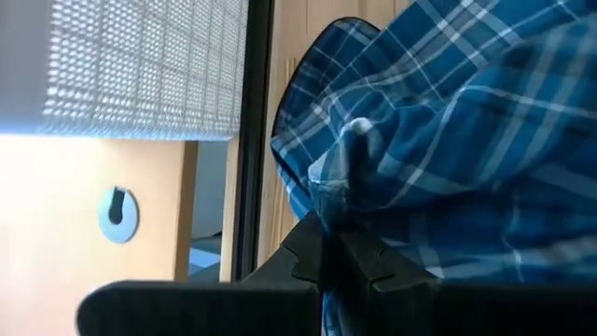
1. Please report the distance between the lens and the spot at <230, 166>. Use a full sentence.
The range from the camera to the spot at <230, 166> is 327 millimeters.
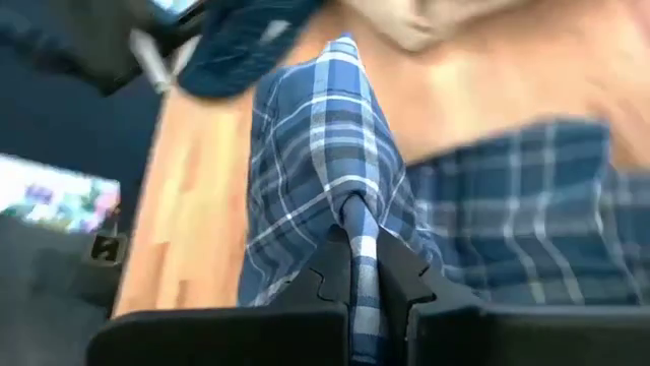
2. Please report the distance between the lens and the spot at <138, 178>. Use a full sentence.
The range from the camera to the spot at <138, 178> is 2241 millimeters.
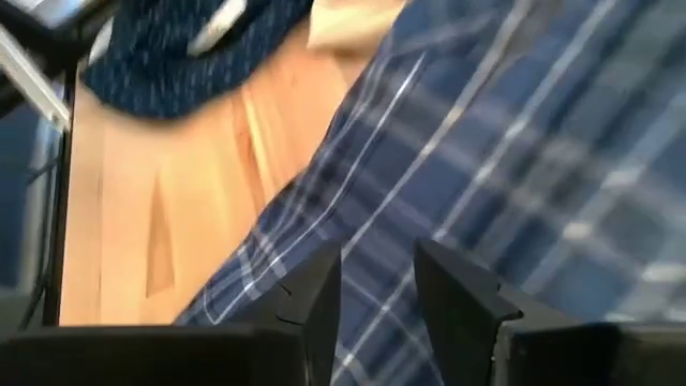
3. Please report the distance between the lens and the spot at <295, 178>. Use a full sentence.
The range from the camera to the spot at <295, 178> is 260 millimeters.
